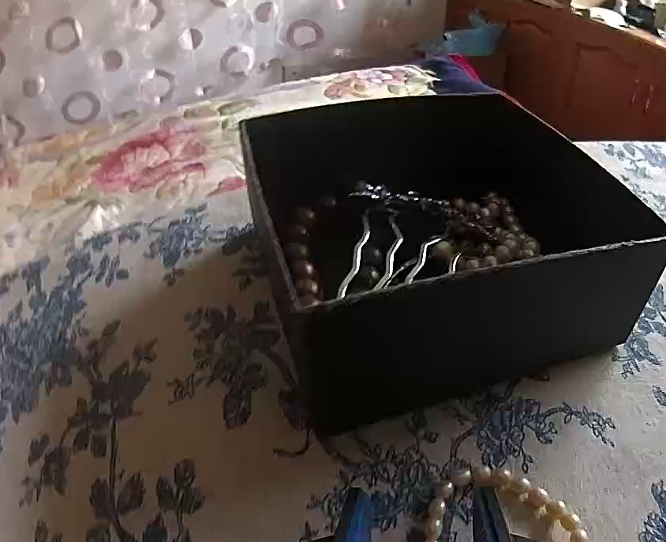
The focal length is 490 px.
- bedcover position in the image: 69,476
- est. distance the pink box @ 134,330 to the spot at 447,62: Pink box not visible
- the spot at 373,43 depth (from camera): 198.4 cm
- silver hair comb pixel: 393,255
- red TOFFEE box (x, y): Not in frame
- the spot at 188,72 distance from lens: 183.4 cm
- depth at the black box @ 472,350: 13.7 cm
